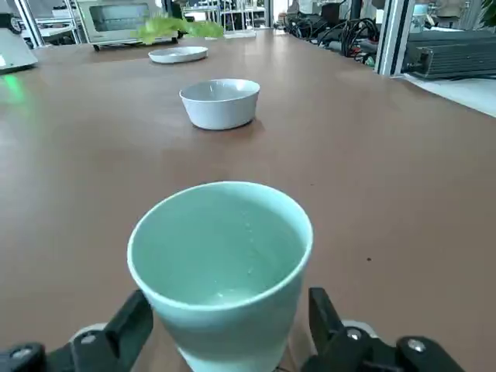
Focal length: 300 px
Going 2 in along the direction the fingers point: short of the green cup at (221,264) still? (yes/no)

No

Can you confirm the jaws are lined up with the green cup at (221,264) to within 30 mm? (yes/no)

Yes

